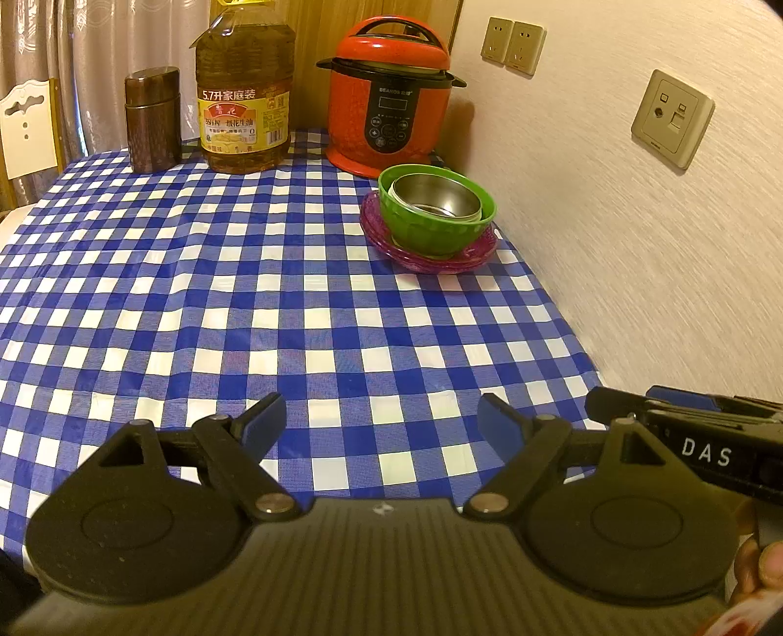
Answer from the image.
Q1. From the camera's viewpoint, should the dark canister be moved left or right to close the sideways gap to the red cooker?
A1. Right

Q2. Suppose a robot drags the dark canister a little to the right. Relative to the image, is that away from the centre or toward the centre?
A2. Toward the centre

